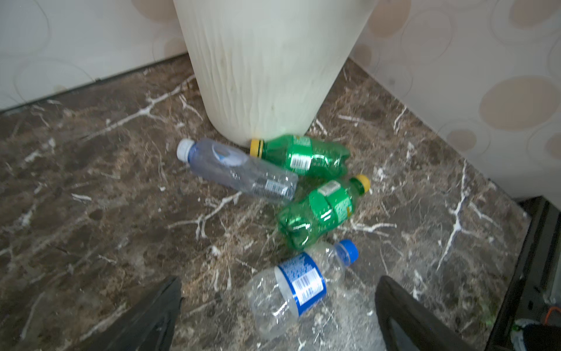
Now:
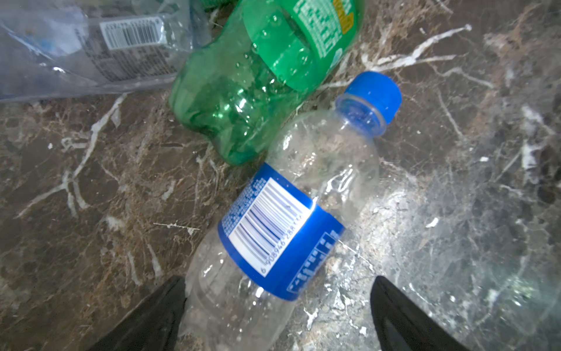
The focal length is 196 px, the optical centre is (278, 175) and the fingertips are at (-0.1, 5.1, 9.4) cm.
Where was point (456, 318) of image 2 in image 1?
out of view
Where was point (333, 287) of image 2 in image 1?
[316, 331]
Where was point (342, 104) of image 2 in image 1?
[337, 246]
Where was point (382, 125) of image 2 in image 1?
[349, 261]
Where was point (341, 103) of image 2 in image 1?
[337, 246]
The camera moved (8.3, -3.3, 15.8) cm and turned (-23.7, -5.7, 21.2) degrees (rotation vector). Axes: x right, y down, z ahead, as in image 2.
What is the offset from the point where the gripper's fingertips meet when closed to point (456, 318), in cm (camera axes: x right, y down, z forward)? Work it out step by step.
Match in image 1: out of view, so can't triangulate
Estimated depth: about 13.4 cm
Right of the camera: about 12.2 cm
Down from the camera: about 9.1 cm
From the fingertips = (right, down, depth) - fingertips = (12.2, 9.1, 13.4) - (-0.1, 5.1, 9.4) = (12.3, 4.0, 4.0) cm
If I closed now, would that point be between the fingertips? no
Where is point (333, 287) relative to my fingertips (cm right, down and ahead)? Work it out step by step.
Match in image 1: (316, 331)
Lens distortion: small, but non-square pixels can throw off triangulation
Estimated depth: about 13.7 cm
Right of the camera: about 3.9 cm
Down from the camera: about 7.3 cm
From the fingertips = (right, down, depth) - fingertips = (3.9, 7.3, 13.7) - (-0.1, 5.1, 9.4) = (4.0, 2.2, 4.3) cm
If I closed now, would that point be between the fingertips? no
